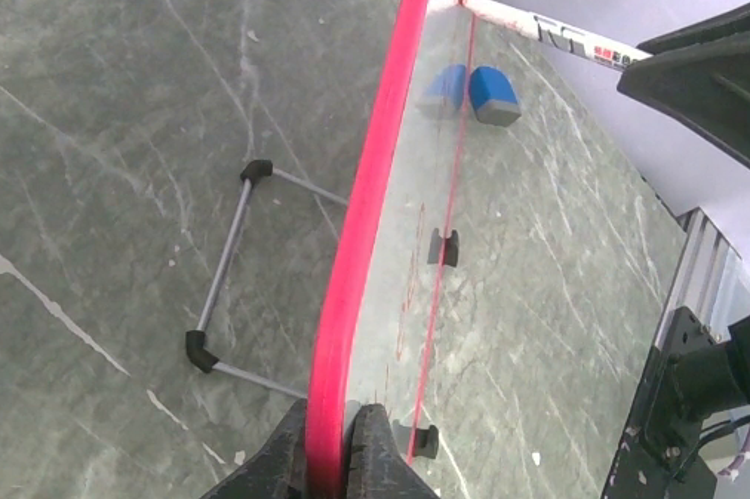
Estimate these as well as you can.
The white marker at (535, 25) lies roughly 217mm from the fingertips.
